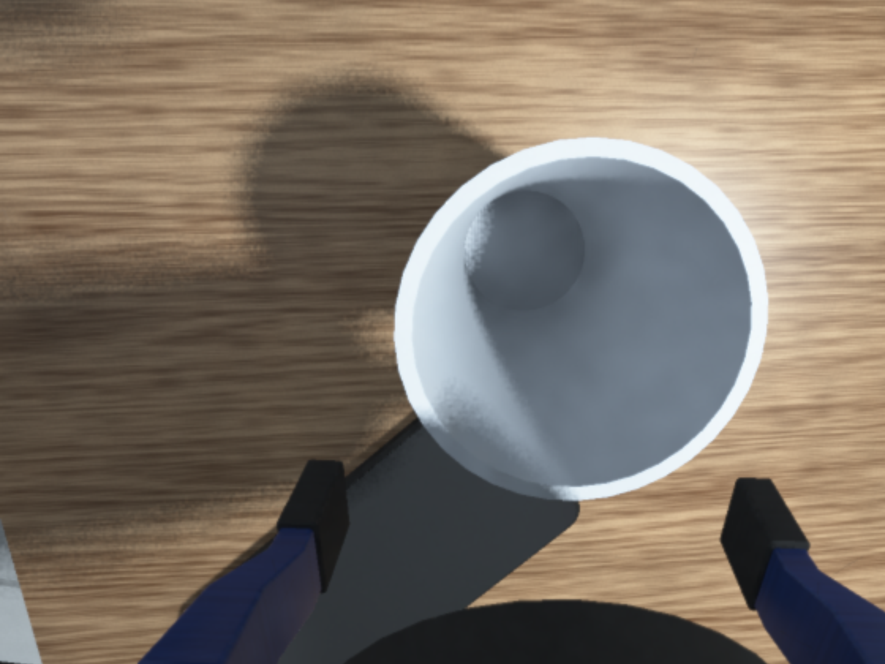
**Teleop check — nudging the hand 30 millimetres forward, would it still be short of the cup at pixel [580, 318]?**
Yes.

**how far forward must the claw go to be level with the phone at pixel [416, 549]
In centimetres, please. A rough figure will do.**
Approx. 5 centimetres.

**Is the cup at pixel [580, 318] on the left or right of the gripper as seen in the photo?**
Right.

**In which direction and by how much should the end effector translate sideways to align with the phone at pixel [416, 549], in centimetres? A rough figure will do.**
Left 4 centimetres.

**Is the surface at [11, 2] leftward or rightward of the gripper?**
Left.

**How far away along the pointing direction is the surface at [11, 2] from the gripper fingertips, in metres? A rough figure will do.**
Approx. 0.08 metres.

